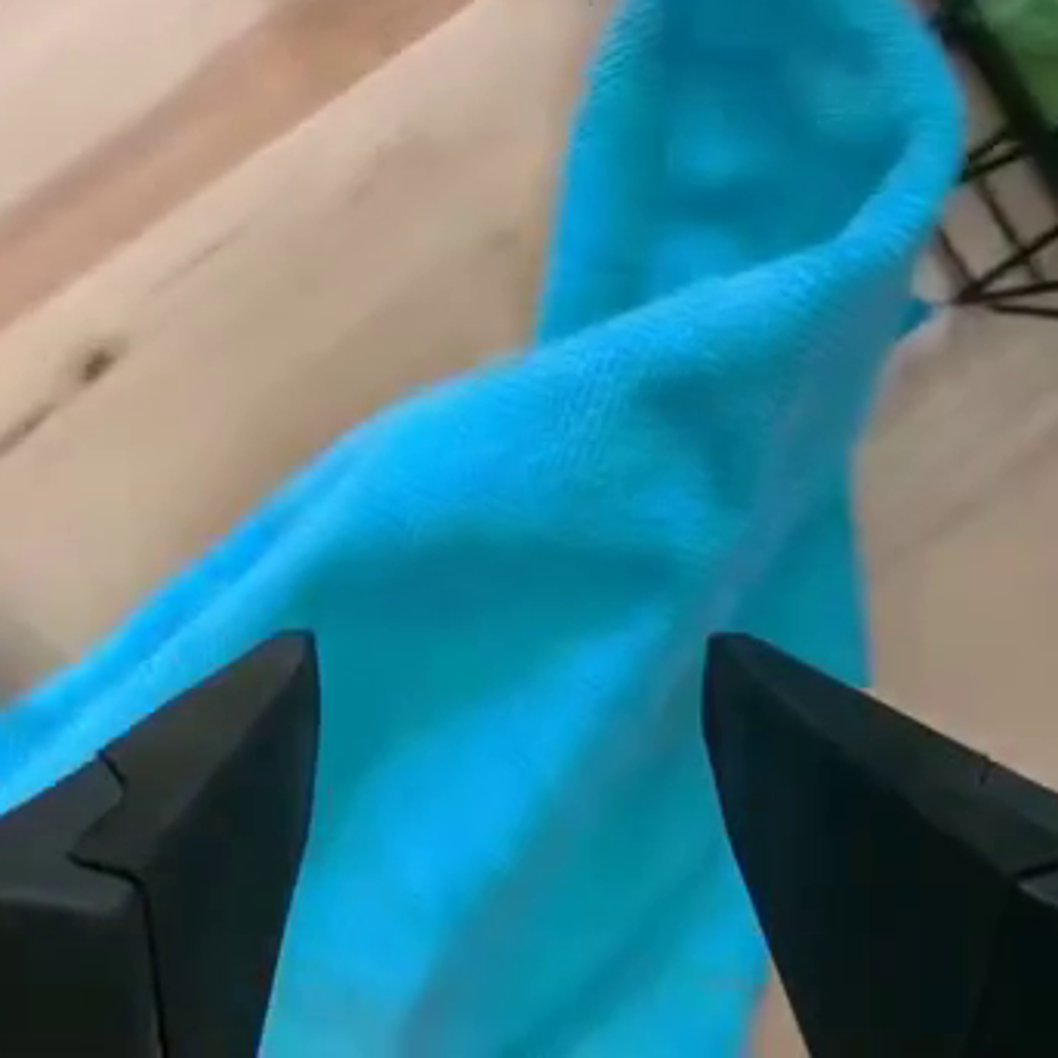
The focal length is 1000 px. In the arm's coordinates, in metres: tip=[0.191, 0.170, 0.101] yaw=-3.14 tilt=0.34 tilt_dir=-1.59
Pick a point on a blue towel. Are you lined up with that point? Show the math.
Blue towel: pixel (581, 513)
Going straight down, the gripper lands at: (495, 628)
Error right in the image ≈ 0.013 m
Error up in the image ≈ 0.018 m
Image right, in the arm's axes = (cos(yaw), sin(yaw)) = (cos(-3.14), sin(-3.14)) = (-1.000, -0.002)
Image up, in the arm's axes = (-sin(yaw), cos(yaw)) = (0.002, -1.000)
Move = error right * image right + error up * image up = 0.013 * (-1.000, -0.002) + 0.018 * (0.002, -1.000) = (-0.013, -0.018) m
Goal = tip + move = (0.191, 0.170) + (-0.013, -0.018) = (0.178, 0.152) m
Distance to move = sqrt((-0.013)^2 + (-0.018)^2) = 0.022 m
Lined up (within 0.02 m)? 0.022 >= 0.02, so no
